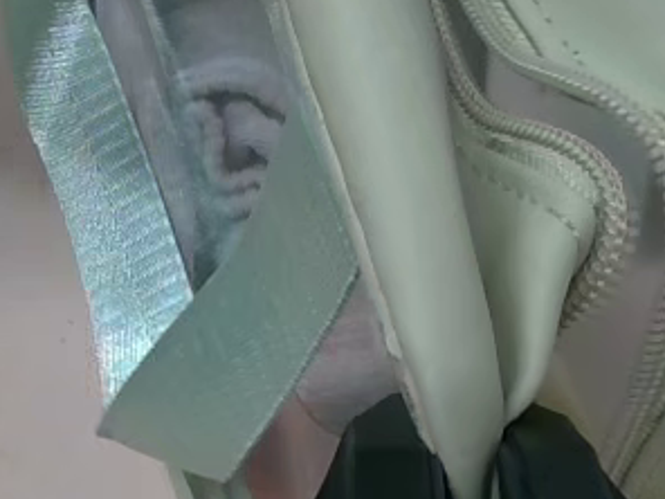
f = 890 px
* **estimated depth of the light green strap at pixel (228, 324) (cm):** 12
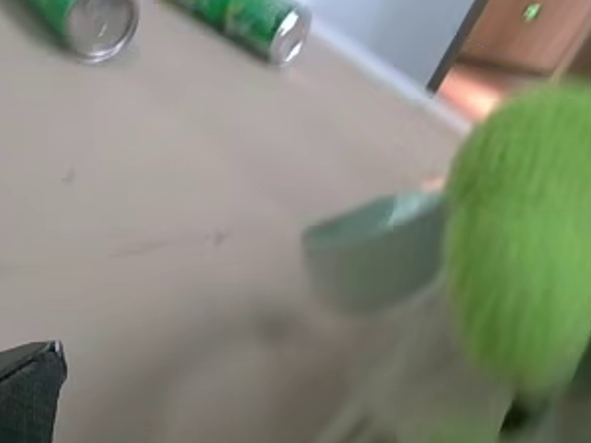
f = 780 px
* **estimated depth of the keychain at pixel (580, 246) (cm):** 10
